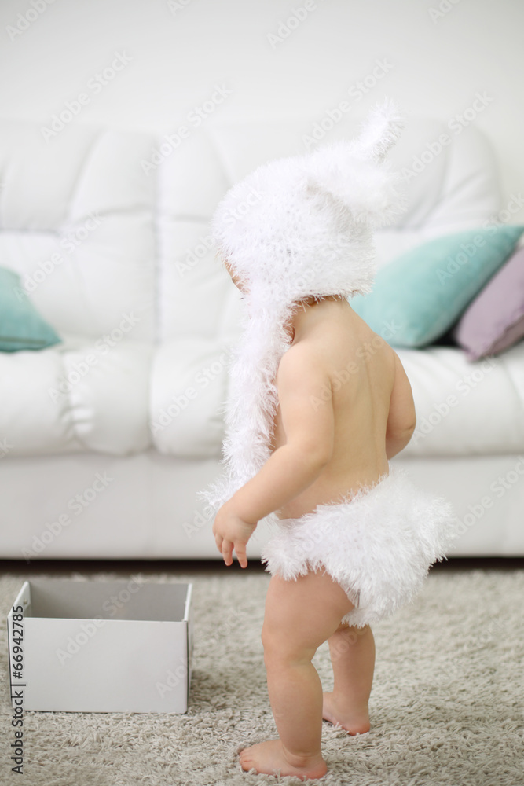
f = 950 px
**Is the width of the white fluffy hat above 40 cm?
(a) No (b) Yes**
(a)

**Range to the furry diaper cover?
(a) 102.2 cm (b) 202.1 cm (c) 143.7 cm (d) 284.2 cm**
(a)

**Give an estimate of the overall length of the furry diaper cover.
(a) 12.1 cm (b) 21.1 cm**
(b)

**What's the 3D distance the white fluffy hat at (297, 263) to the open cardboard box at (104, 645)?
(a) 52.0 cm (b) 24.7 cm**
(a)

